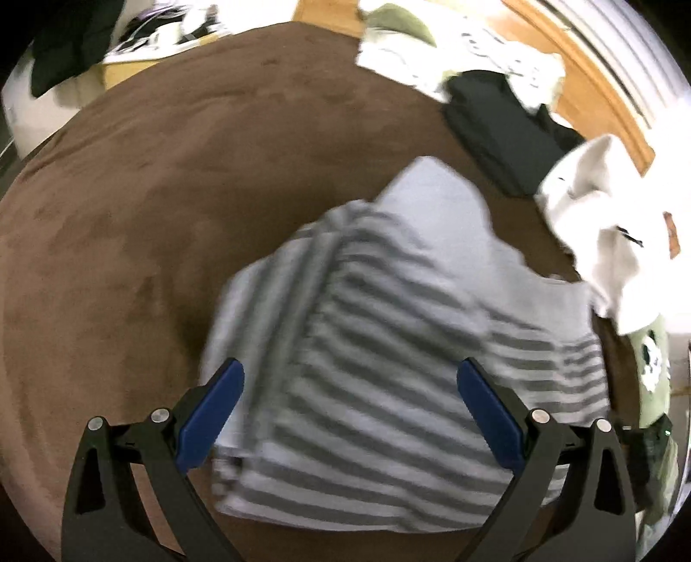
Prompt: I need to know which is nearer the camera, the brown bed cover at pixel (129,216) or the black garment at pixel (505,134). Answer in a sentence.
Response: Of the brown bed cover at pixel (129,216) and the black garment at pixel (505,134), nearest the camera position is the brown bed cover.

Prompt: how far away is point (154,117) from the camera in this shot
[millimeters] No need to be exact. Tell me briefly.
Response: From the lens, point (154,117) is about 195 millimetres away.

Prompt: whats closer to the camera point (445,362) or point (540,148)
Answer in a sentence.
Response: Comparing point (445,362) and point (540,148), the smaller distance from the camera belongs to point (445,362).

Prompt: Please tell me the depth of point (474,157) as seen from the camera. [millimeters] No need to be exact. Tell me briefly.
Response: Along the camera's viewing axis, point (474,157) is 383 millimetres out.

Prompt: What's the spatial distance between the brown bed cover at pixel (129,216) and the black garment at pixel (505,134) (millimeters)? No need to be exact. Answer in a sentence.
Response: Between the brown bed cover at pixel (129,216) and the black garment at pixel (505,134), the distance is 569 millimetres.

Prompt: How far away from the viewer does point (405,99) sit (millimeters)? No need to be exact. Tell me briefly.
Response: The camera is separated from point (405,99) by 405 millimetres.

